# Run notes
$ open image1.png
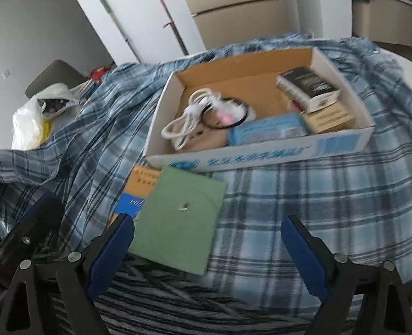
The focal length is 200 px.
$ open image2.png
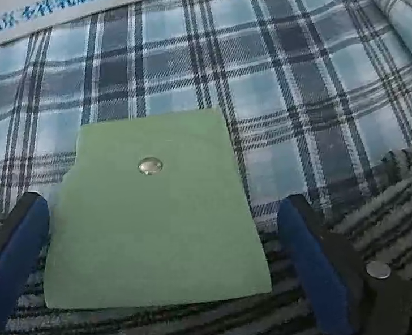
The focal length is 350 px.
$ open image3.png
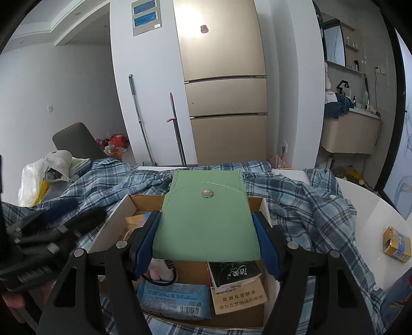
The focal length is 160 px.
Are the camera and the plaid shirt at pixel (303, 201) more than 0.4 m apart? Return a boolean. False
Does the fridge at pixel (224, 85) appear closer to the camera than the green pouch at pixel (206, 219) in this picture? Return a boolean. False
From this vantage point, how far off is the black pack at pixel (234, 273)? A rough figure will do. The black pack at pixel (234, 273) sits about 0.13 m away.
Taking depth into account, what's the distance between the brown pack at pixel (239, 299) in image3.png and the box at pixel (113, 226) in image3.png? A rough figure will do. Close to 0.21 m.
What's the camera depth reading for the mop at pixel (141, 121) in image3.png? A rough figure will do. Approximately 1.59 m.
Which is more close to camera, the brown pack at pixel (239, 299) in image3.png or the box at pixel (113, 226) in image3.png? The brown pack is the nearer one.
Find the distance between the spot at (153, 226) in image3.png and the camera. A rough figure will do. Depth: 0.10 m.
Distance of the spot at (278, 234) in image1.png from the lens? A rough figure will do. Close to 0.16 m.
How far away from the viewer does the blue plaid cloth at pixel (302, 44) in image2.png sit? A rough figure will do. Around 0.18 m.
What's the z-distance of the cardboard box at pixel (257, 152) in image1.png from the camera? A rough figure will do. Approximately 0.18 m.
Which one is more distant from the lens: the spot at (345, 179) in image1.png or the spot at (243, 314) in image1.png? The spot at (345, 179) in image1.png, I'd say.
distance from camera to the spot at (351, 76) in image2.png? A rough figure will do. 0.17 m, roughly.
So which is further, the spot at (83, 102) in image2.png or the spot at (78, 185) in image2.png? That would be the spot at (83, 102) in image2.png.
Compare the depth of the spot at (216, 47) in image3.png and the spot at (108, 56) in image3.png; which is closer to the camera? The spot at (216, 47) in image3.png is the nearer one.
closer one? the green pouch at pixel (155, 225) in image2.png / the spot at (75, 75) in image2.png The green pouch at pixel (155, 225) in image2.png.
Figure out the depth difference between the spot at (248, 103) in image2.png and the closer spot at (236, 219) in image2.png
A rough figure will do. That's about 0.05 m.
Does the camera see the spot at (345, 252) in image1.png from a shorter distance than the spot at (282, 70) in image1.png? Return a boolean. True
